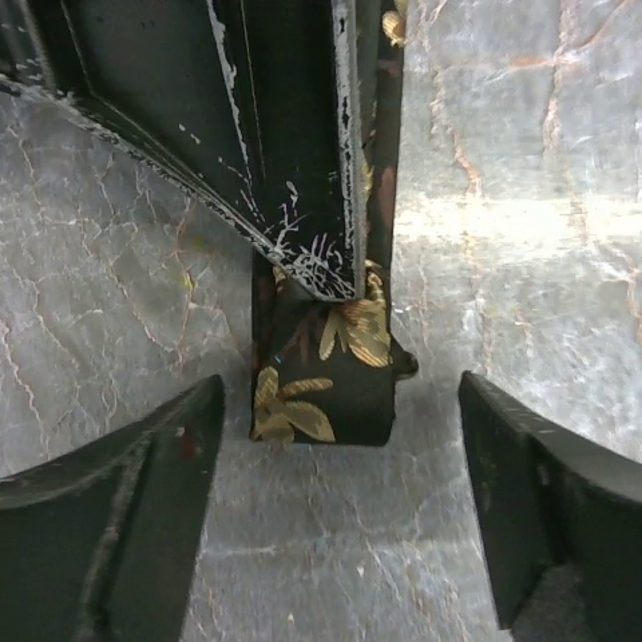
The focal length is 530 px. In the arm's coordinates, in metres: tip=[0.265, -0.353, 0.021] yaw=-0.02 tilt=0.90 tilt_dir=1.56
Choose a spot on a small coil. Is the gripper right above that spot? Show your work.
Small coil: pixel (318, 391)
Where the gripper would land: (341, 388)
Error right in the image ≈ -0.006 m
Error up in the image ≈ 0.001 m
Image right, in the arm's axes = (cos(yaw), sin(yaw)) = (cos(-0.02), sin(-0.02)) = (1.000, -0.020)
Image up, in the arm's axes = (-sin(yaw), cos(yaw)) = (0.020, 1.000)
Move = error right * image right + error up * image up = -0.006 * (1.000, -0.020) + 0.001 * (0.020, 1.000) = (-0.006, 0.001) m
Goal = tip + move = (0.265, -0.353) + (-0.006, 0.001) = (0.259, -0.352) m
Distance to move = sqrt((-0.006)^2 + 0.001^2) = 0.006 m
Lined up (within 0.02 m)? 0.006 < 0.02, so yes
